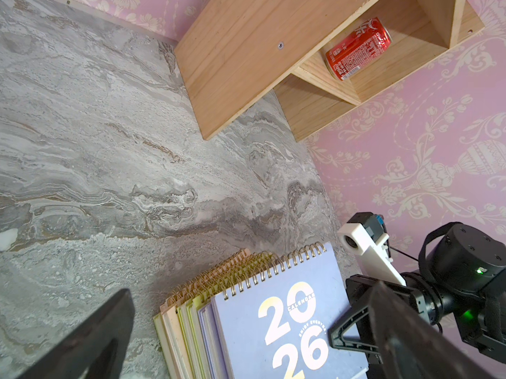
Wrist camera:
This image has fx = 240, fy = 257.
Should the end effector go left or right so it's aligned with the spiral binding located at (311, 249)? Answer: right
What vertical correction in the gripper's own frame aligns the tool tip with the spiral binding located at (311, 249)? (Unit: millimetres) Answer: 127 millimetres down
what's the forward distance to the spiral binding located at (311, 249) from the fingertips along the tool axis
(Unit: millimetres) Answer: 148 millimetres
